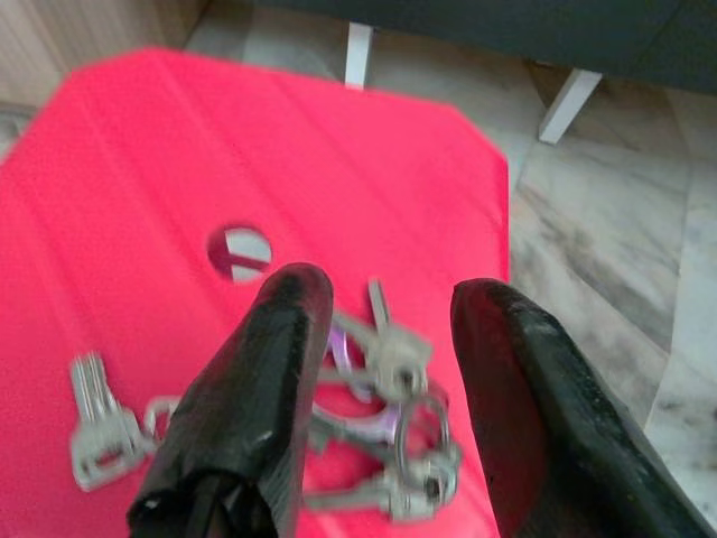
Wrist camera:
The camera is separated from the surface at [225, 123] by 25.0 centimeters.
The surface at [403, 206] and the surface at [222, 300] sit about 10.2 centimeters from each other.
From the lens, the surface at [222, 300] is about 19.8 centimeters away.
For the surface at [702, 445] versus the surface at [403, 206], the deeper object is the surface at [702, 445].
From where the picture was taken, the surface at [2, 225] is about 20.4 centimeters away.
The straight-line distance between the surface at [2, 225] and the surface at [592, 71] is 76.0 centimeters.
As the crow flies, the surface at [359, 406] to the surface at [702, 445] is 71.8 centimeters.
